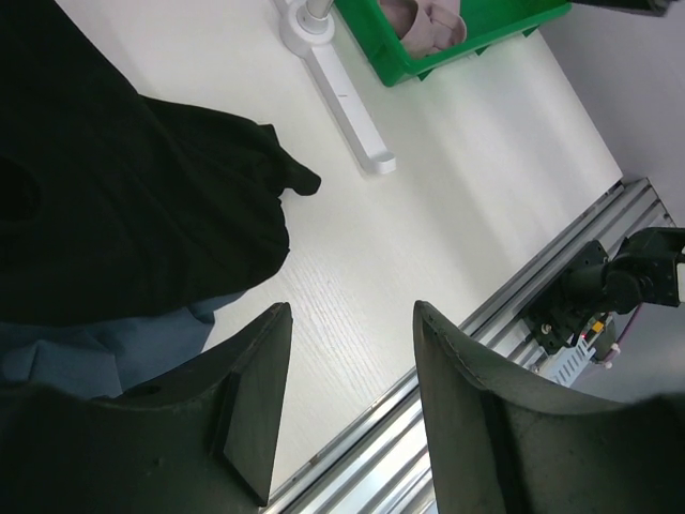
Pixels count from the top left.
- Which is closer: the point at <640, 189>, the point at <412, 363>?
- The point at <412, 363> is closer.
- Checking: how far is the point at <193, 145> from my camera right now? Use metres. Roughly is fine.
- Maybe 0.35 m.
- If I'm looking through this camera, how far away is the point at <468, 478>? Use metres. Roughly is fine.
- The depth is 0.08 m.
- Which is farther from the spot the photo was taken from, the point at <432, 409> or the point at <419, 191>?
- Probably the point at <419, 191>.
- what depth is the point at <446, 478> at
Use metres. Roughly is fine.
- The point at <446, 478> sits about 0.10 m away.
